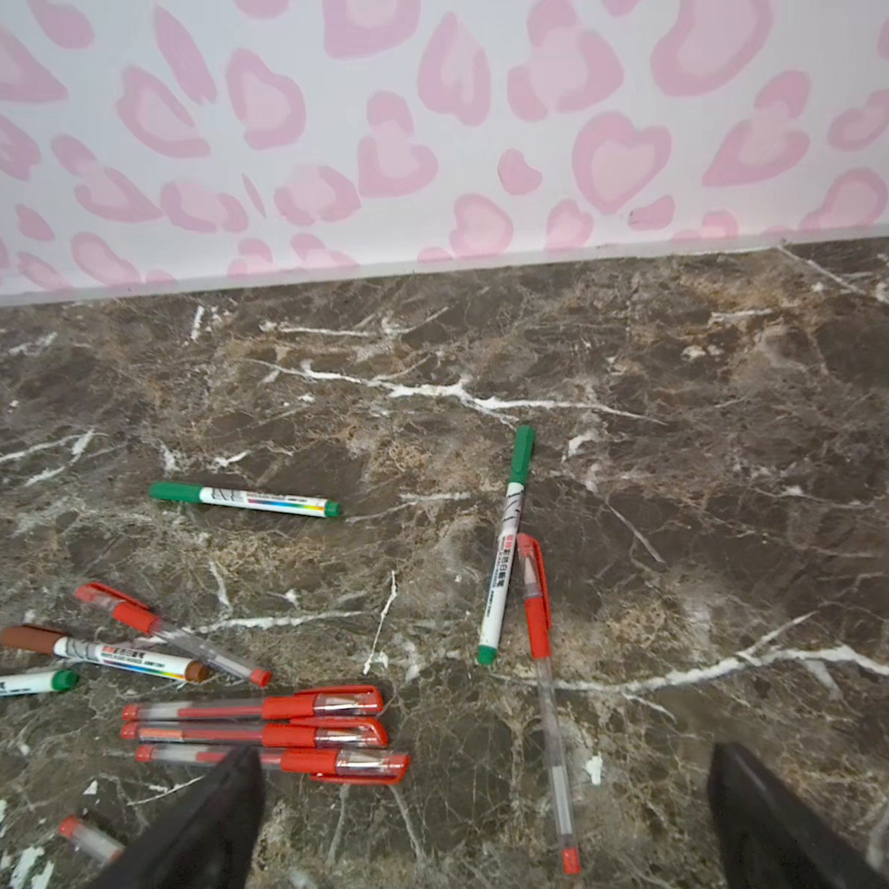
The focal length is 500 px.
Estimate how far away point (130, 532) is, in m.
0.346
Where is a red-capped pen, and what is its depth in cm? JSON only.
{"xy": [318, 730], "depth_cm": 25.9}
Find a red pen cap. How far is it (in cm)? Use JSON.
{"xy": [530, 550], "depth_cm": 29.0}
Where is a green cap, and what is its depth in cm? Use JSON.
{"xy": [524, 430], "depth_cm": 32.8}
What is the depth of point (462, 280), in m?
0.426
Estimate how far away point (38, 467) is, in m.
0.386
